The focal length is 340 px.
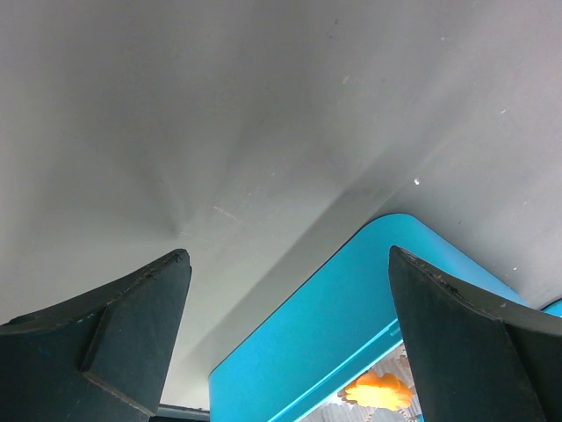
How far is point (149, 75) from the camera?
0.380ft

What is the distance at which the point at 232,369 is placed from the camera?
0.699ft

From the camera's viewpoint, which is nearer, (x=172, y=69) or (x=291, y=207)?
(x=172, y=69)

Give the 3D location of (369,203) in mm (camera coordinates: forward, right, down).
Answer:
(173, 42, -4)

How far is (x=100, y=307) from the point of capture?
0.084 meters

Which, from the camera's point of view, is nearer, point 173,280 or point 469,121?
point 173,280

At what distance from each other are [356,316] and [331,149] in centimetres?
7.9

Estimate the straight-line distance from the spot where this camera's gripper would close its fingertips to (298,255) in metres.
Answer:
0.035

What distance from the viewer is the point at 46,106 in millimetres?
114

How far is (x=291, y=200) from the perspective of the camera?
0.160 metres

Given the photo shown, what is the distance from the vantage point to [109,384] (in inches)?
3.31

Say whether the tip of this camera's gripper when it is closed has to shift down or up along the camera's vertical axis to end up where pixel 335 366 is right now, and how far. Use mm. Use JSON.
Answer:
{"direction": "down", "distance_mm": 53}

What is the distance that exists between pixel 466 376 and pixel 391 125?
0.102m

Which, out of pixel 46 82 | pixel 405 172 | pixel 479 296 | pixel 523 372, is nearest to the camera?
pixel 523 372

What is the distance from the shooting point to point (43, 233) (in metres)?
0.141

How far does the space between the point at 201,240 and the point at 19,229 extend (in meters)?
0.073

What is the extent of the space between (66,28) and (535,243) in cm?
27.7

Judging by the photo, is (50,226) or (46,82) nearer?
(46,82)

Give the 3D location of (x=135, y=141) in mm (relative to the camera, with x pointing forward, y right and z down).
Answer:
(128, -56, -26)

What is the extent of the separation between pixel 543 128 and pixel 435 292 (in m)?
0.128

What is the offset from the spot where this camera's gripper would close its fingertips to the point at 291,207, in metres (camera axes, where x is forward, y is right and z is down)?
(0.014, 0.002, -0.021)

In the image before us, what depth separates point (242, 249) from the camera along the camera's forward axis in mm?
171

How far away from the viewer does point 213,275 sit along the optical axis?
0.178 meters

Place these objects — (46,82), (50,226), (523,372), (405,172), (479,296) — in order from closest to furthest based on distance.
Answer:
(523,372), (479,296), (46,82), (50,226), (405,172)

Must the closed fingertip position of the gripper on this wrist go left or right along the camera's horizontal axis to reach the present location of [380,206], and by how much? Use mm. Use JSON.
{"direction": "right", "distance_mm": 48}

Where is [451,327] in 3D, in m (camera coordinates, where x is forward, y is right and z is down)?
(0.090, 0.044, 0.031)

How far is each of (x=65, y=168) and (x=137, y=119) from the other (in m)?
0.034
